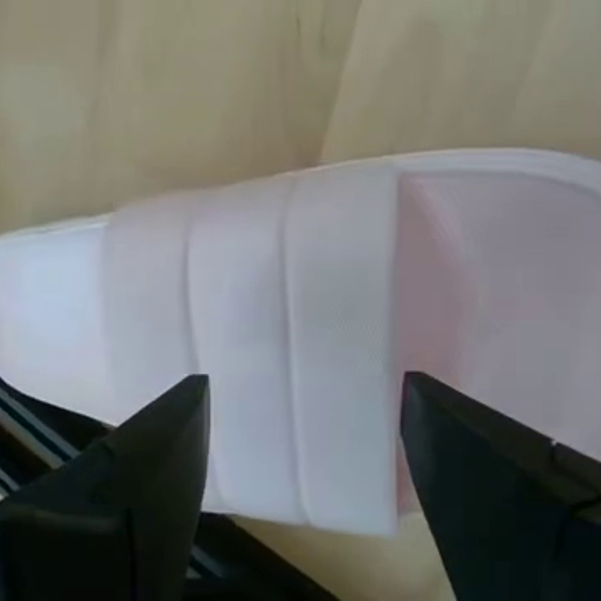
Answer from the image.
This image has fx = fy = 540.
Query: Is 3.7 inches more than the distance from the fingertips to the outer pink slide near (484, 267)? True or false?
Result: true
